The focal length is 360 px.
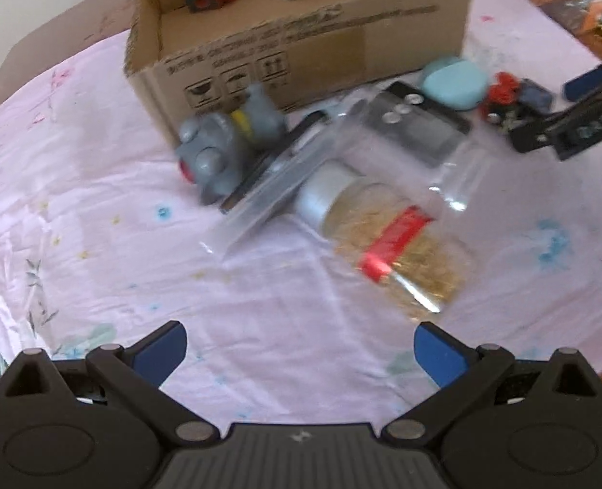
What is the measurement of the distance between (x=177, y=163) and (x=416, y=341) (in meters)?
0.194

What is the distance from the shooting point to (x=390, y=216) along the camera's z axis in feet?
0.510

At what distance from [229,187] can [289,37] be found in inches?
3.95

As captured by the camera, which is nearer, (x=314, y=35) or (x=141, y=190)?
(x=314, y=35)

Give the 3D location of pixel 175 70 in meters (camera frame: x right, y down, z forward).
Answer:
(-0.074, -0.103, 0.185)

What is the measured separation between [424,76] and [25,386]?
0.284 m

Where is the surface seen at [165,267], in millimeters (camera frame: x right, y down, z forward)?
(-81, 14, 204)

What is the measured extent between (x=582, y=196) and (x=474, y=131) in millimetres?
93

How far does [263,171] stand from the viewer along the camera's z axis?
0.195 m

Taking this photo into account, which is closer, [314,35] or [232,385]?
[232,385]

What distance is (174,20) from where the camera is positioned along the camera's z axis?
12.66 inches

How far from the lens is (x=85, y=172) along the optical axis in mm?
245

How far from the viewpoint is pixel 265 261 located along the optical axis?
7.86 inches

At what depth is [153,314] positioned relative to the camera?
0.628ft

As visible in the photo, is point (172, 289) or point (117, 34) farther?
point (117, 34)

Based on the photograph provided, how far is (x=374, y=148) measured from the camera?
22.7 cm

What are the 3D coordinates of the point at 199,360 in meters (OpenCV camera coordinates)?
(-0.054, 0.061, 0.178)

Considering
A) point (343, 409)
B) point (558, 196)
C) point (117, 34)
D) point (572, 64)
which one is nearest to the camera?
point (343, 409)

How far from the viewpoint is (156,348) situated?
0.359 ft

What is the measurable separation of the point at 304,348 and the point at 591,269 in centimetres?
18.4

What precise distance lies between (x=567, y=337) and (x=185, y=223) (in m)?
0.239

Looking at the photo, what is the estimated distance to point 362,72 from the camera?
0.779 ft

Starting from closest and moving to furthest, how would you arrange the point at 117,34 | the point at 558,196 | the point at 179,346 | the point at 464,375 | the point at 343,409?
the point at 464,375
the point at 179,346
the point at 343,409
the point at 558,196
the point at 117,34
